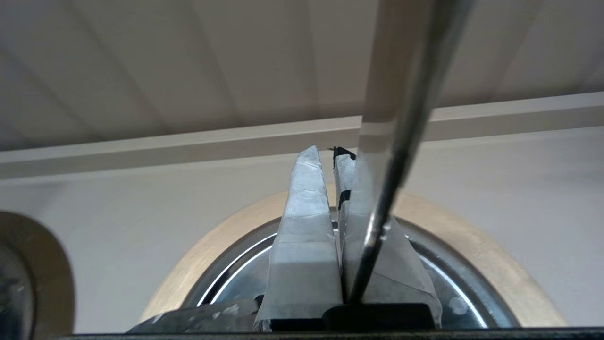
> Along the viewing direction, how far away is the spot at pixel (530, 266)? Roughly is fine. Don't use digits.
Twenty-three centimetres
